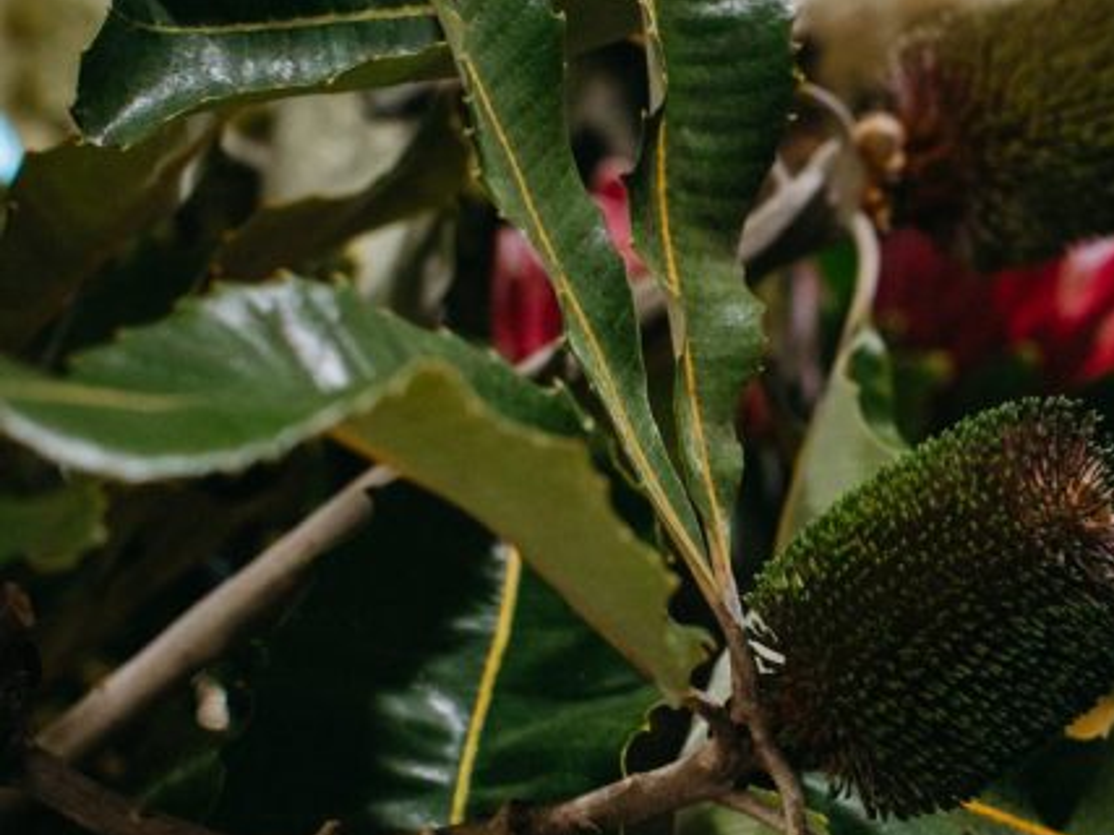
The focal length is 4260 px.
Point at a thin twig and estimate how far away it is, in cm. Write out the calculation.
Position in the image: (350, 507)
Opposite edges: (37, 739), (830, 178)
Span in pixels = √((830 − 37)² + (739 − 178)²) = 971 px
Real span ≈ 17.2 cm
Depth = focal length × real span ÷ span in pixels = 4260 × 17.2 ÷ 971 = 75.5 cm
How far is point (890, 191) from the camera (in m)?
0.853
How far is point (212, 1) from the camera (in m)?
0.719
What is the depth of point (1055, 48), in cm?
83.8
